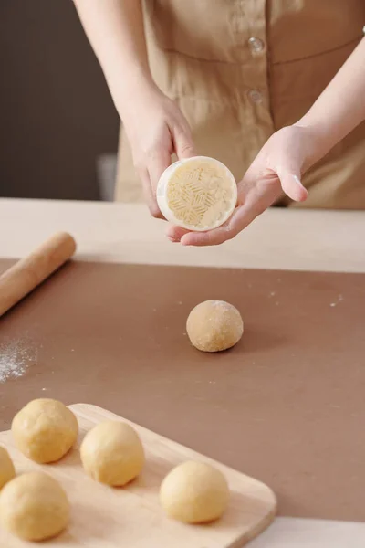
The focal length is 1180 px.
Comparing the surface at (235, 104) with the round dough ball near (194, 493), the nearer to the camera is the round dough ball near (194, 493).
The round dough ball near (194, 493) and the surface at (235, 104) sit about 20.1 inches from each other.
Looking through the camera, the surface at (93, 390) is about 38.4 inches away.
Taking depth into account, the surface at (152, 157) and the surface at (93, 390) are 9.2 inches apart.
